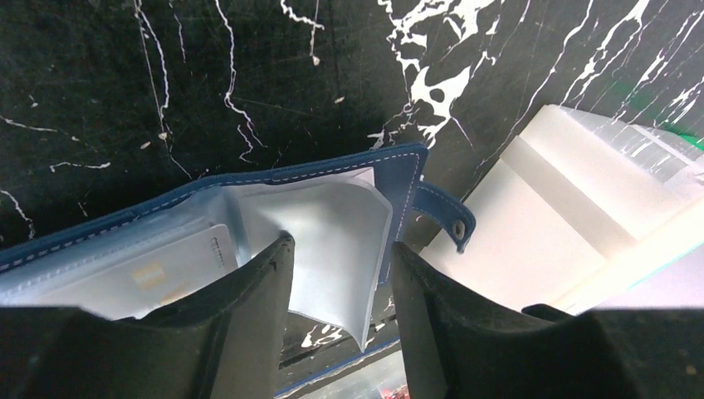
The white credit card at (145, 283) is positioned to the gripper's left.
